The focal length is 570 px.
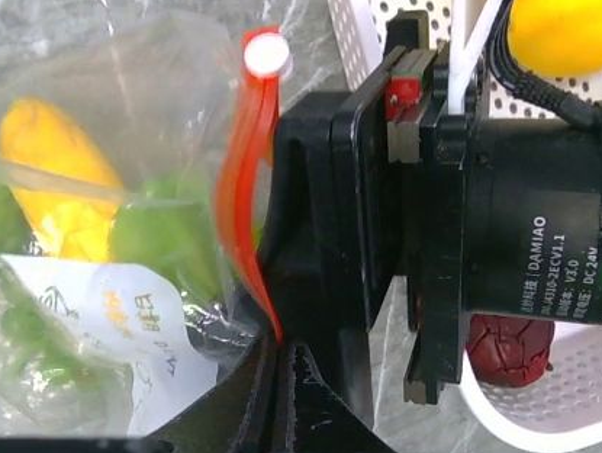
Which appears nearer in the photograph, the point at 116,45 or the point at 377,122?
the point at 377,122

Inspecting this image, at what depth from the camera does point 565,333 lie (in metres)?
0.406

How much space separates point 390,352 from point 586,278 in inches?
9.52

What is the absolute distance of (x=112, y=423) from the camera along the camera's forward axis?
1.047ft

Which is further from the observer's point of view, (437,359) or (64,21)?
(64,21)

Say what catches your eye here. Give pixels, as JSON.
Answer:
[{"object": "small clear floppy zip-top bag", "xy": [63, 115]}]

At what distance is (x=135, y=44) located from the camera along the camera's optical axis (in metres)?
0.331

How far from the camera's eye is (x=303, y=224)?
0.443ft

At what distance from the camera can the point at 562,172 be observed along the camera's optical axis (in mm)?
140

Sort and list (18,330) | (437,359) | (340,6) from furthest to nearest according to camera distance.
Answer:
(340,6) > (18,330) > (437,359)

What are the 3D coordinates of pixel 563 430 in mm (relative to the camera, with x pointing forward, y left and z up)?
(305, -147, -114)

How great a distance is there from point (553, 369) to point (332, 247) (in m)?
0.315

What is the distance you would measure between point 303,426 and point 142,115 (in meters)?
0.278

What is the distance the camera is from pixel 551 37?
34.7 centimetres

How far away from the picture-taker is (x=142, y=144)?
32.9 cm

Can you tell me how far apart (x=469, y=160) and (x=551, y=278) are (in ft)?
0.124

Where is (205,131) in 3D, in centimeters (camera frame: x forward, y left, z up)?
(33.5, 5.5, 5.4)

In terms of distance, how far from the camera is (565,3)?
34.4 centimetres
